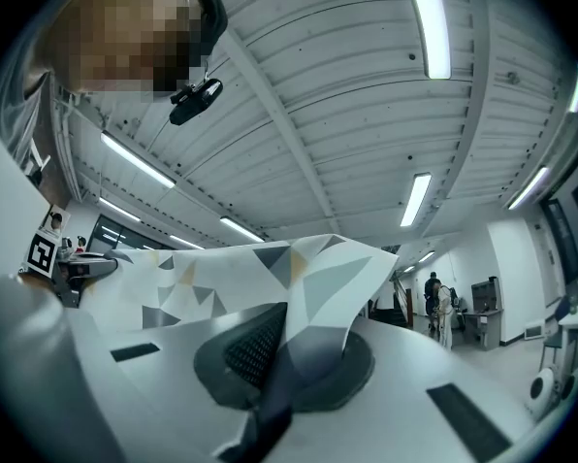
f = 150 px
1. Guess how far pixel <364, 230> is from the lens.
3.5 m.
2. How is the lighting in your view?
The room is brightly lit by long strip lights on the ceiling, and the corners of the image are dark.
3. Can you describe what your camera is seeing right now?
A cloth with a grey, white and yellow geometric pattern is in front of my gripper on a pale surface, in a large room with a white ribbed ceiling, strip lights and a few people around.
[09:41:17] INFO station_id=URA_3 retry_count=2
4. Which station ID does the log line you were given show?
URA_3
